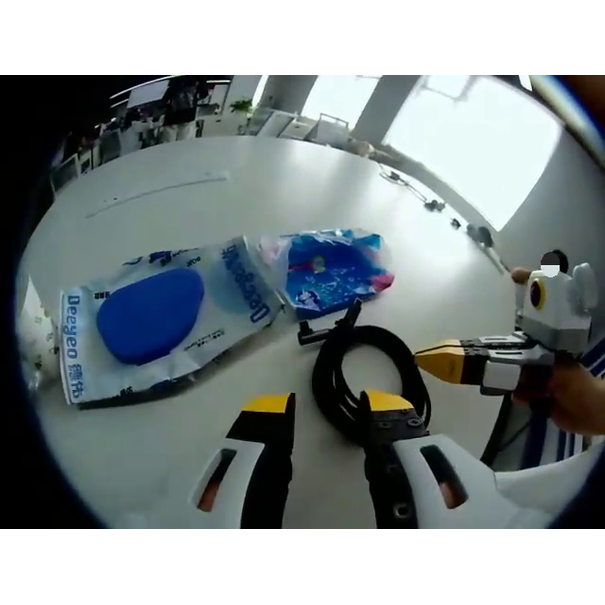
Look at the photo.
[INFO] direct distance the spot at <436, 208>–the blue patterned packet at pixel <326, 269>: 87 cm
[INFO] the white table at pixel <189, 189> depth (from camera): 23 cm
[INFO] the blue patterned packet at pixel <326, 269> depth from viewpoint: 20 cm
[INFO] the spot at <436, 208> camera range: 74 cm
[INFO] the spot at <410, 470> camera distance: 4 cm
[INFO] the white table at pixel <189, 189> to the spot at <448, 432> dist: 48 cm
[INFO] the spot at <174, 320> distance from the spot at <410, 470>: 16 cm
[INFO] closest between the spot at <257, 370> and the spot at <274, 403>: the spot at <274, 403>
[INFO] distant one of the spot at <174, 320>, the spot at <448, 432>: the spot at <448, 432>
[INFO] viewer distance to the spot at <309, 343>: 16 cm
